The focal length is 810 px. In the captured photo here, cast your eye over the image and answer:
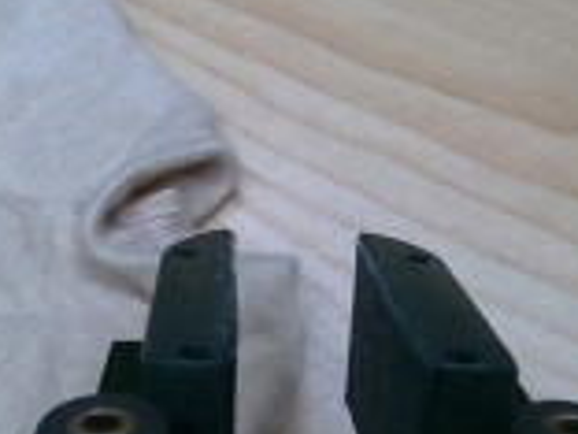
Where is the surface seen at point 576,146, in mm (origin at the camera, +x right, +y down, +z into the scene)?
(56, -14, 164)

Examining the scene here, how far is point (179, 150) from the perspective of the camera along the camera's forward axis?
0.504ft

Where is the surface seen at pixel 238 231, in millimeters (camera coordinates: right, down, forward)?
(-10, 3, 152)

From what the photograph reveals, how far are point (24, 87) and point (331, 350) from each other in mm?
91

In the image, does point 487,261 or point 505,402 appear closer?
point 505,402

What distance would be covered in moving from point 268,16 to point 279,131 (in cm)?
3.5

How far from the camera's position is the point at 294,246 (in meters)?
0.151

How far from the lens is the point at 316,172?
0.529 feet

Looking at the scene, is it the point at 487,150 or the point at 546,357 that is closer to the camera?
the point at 546,357

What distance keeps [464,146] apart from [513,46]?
0.031 m

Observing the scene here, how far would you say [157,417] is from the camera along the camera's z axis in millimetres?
70

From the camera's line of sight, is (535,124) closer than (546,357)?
No

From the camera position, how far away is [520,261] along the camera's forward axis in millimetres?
148

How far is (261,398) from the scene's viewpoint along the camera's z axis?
0.125m

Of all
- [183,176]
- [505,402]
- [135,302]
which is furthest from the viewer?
[183,176]

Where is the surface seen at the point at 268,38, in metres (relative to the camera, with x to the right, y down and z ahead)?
(-0.005, -0.040, 0.185)

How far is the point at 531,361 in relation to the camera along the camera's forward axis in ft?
0.448

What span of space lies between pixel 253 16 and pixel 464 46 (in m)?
0.048

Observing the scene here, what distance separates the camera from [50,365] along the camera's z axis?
0.400 ft

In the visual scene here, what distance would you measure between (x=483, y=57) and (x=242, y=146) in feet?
0.185

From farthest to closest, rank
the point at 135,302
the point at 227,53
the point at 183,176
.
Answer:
the point at 227,53 > the point at 183,176 > the point at 135,302

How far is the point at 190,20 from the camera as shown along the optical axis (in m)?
0.189

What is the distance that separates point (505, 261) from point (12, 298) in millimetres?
87
